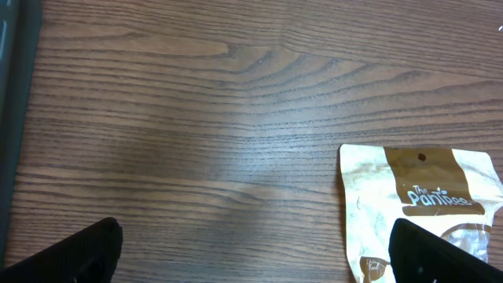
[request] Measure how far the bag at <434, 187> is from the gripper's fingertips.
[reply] 0.209 metres away.
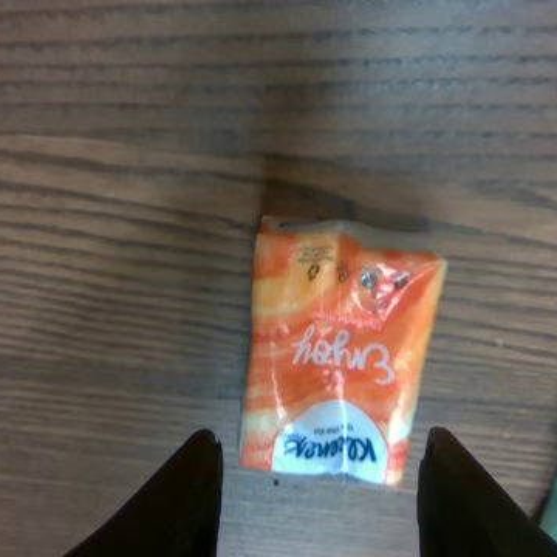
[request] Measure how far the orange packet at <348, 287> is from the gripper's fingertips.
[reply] 0.049 metres away.
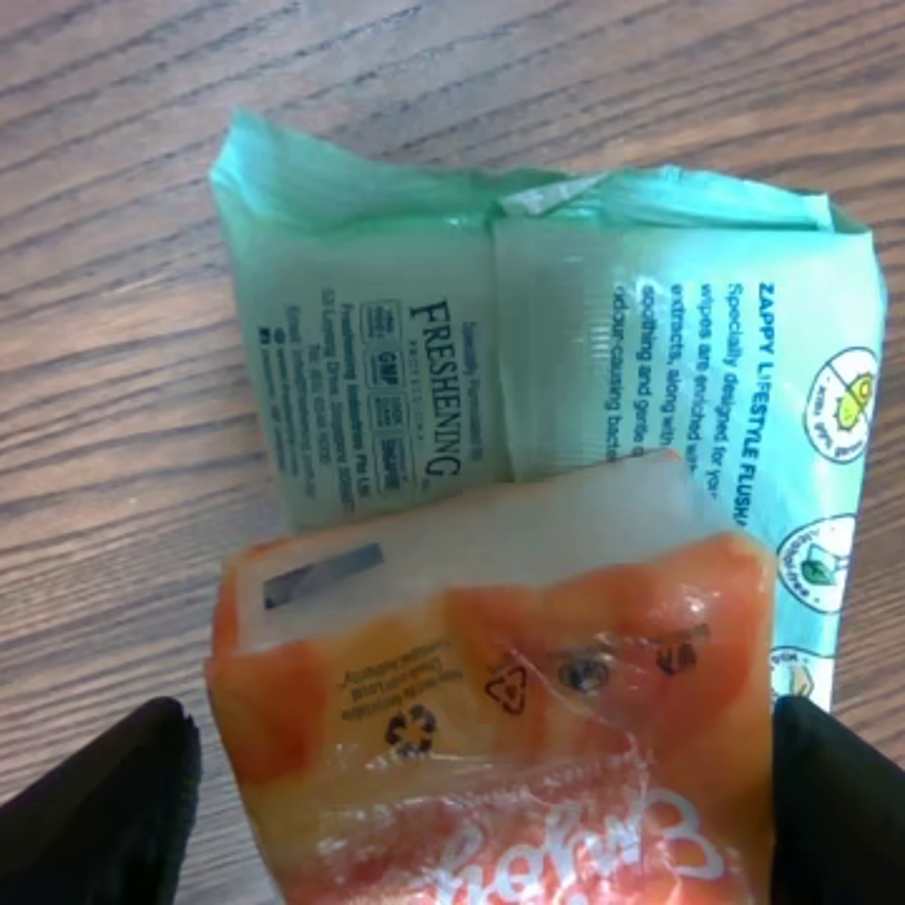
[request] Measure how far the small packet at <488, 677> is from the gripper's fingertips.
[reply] 0.026 metres away.
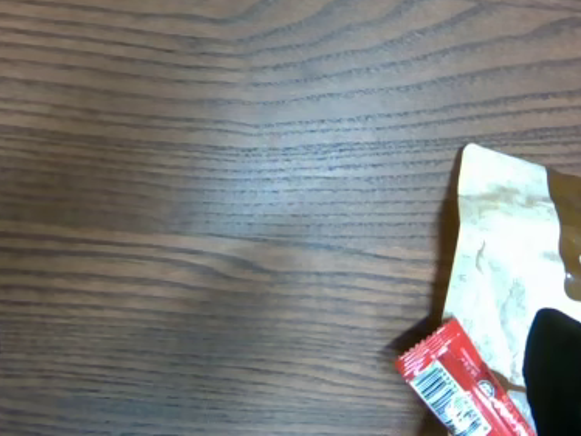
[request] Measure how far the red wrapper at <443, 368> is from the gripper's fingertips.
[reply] 0.152 metres away.
